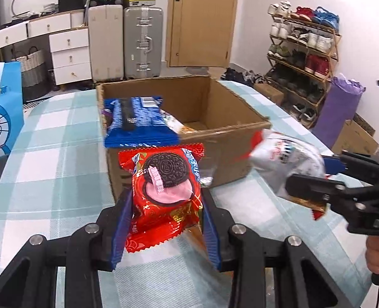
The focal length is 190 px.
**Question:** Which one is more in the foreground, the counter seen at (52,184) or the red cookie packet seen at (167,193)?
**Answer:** the red cookie packet

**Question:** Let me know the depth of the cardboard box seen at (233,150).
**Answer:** ~274 millimeters

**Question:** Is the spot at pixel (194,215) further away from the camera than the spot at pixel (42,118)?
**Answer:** nope

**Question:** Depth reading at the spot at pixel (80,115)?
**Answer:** ~450 millimeters

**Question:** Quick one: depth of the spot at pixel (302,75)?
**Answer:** ~1740 millimeters

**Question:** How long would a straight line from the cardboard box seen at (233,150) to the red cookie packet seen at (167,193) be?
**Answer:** ~193 millimeters

